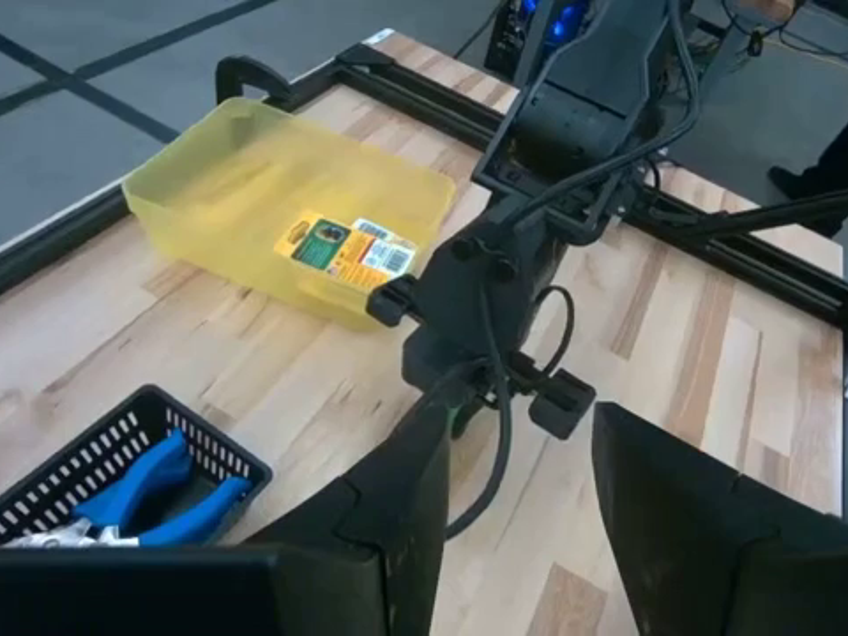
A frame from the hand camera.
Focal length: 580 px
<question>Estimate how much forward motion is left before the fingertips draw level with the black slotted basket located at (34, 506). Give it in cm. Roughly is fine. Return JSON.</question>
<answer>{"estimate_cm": 19}</answer>
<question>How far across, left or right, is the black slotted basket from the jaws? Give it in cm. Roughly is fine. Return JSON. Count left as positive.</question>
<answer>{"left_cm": 28}</answer>
